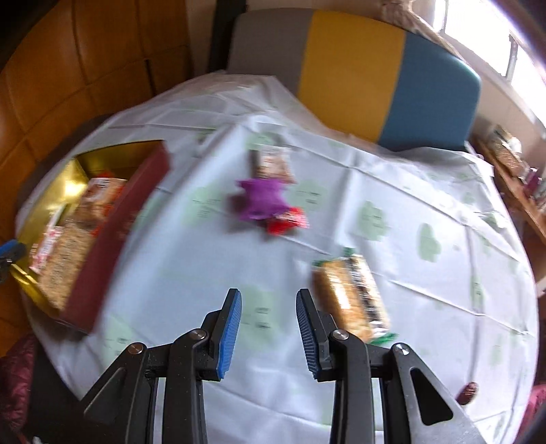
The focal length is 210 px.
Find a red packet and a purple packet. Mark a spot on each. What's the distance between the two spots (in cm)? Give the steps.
Red packet: at (288, 220), depth ≈ 22.1 cm
Purple packet: at (261, 200), depth ≈ 21.8 cm
Offset in the image plane ≈ 3.5 cm
Depth offset = 22.1 - 21.8 = 0.3 cm
Total distance = sqrt(offset in the image plane^2 + depth offset^2) = sqrt(3.5^2 + 0.3^2) = 3.5 cm
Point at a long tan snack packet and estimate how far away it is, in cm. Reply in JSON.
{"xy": [351, 293], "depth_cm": 17.7}
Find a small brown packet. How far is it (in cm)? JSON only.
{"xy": [274, 166], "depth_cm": 26.7}
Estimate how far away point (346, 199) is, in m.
0.259
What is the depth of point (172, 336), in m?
0.162
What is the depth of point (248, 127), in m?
0.319
